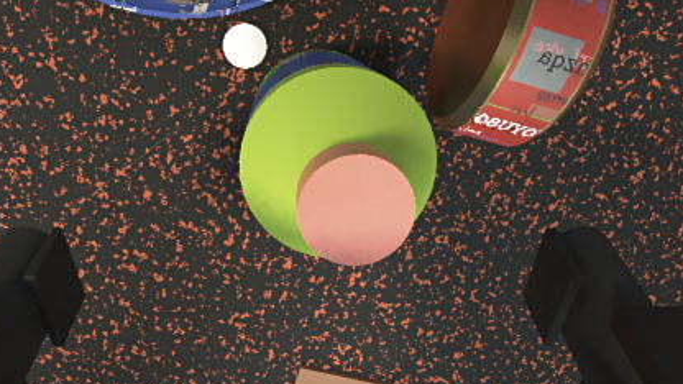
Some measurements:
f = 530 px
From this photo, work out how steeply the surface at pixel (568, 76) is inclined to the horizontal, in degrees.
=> 13
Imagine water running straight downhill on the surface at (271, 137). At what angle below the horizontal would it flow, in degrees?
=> 54
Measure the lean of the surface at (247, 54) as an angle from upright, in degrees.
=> 90
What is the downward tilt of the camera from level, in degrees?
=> 71
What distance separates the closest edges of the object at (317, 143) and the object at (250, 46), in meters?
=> 0.006
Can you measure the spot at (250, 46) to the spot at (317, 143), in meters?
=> 0.119
